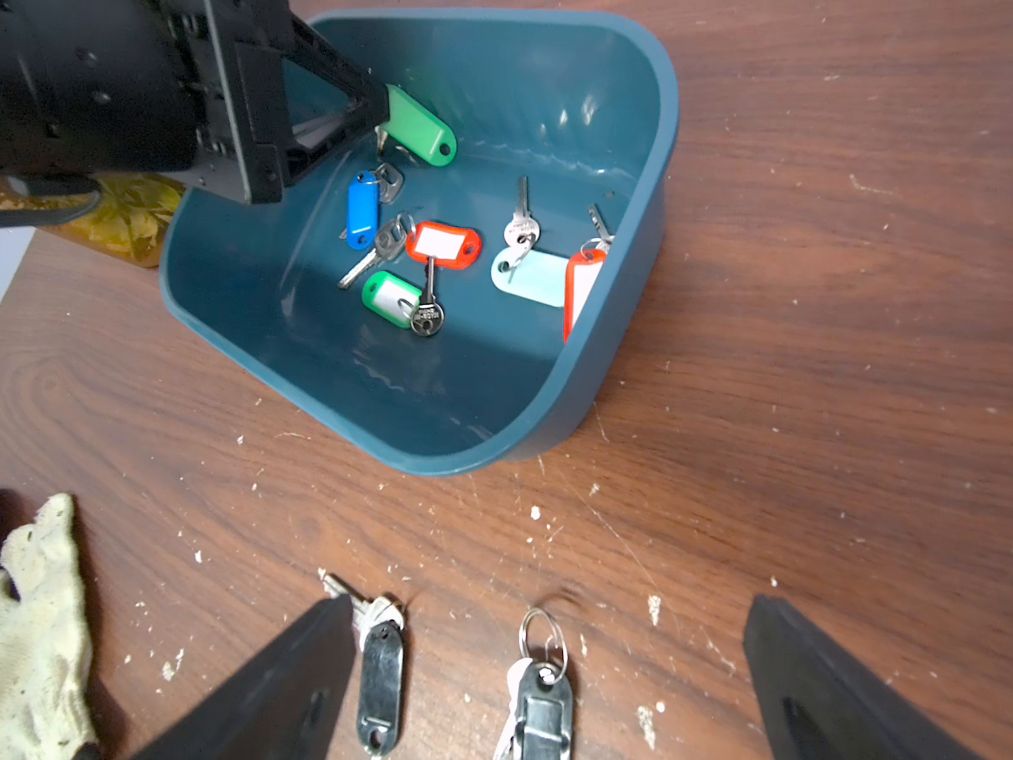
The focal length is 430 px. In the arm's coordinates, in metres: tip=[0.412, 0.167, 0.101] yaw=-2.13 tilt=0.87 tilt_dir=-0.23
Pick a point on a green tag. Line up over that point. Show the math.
Green tag: pixel (414, 125)
Going straight down, the gripper lands at: (606, 591)
Error right in the image ≈ -0.088 m
Error up in the image ≈ 0.223 m
Image right, in the arm's axes = (cos(yaw), sin(yaw)) = (cos(-2.13), sin(-2.13)) = (-0.531, -0.848)
Image up, in the arm's axes = (-sin(yaw), cos(yaw)) = (0.848, -0.531)
Move = error right * image right + error up * image up = -0.088 * (-0.531, -0.848) + 0.223 * (0.848, -0.531) = (0.236, -0.044) m
New position = tip + move = (0.412, 0.167) + (0.236, -0.044) = (0.648, 0.123) m
Length of the move = sqrt(0.236^2 + (-0.044)^2) = 0.240 m
Lined up to begin with (within 0.02 m)? 0.240 >= 0.02, so no
